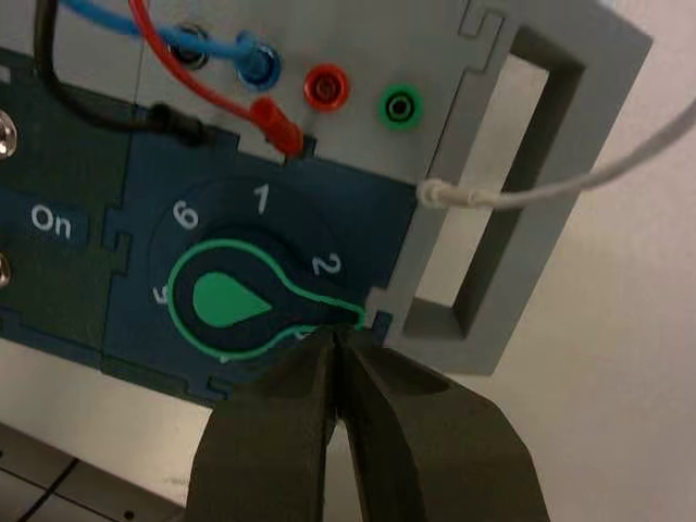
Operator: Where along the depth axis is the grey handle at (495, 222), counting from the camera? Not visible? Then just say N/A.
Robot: 170 mm
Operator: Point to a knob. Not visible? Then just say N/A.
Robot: (231, 301)
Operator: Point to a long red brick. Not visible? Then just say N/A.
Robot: N/A
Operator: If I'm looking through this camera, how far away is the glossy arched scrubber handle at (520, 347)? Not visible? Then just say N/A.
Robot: N/A
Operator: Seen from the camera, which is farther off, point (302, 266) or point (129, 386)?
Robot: Point (129, 386)
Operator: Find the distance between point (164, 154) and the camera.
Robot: 152 mm
